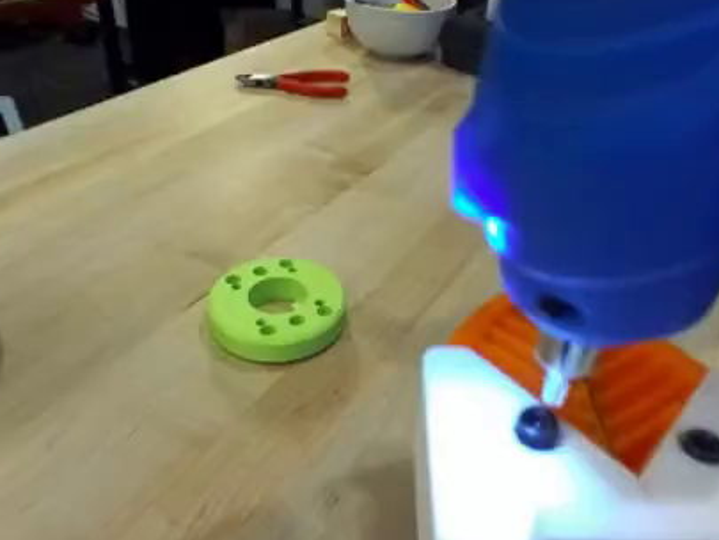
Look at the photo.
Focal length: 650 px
From this vantage point, how far off is the white bowl at (398, 18)?
A: 39.1 cm
B: 81.2 cm
C: 18.8 cm
B
Where along the depth axis is the surface at (260, 393), counting from the camera?
A: 18.3 cm
B: 79.4 cm
C: 8.8 cm
D: 38.1 cm
D
For this image, determine the depth of the surface at (414, 361).
A: 83.5 cm
B: 9.5 cm
C: 19.6 cm
D: 40.5 cm
D
For this image, determine the depth of the surface at (366, 359).
A: 40.6 cm
B: 21.7 cm
A
